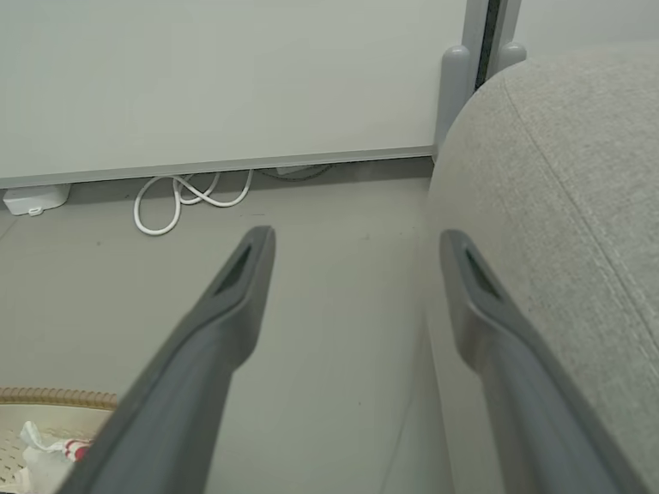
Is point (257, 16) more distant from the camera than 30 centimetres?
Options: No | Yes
Yes
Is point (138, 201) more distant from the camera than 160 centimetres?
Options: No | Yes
No
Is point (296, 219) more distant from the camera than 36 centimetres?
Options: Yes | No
Yes
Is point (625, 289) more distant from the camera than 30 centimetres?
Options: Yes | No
No
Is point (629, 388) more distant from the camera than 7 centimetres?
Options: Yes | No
Yes
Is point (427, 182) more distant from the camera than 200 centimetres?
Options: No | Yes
No
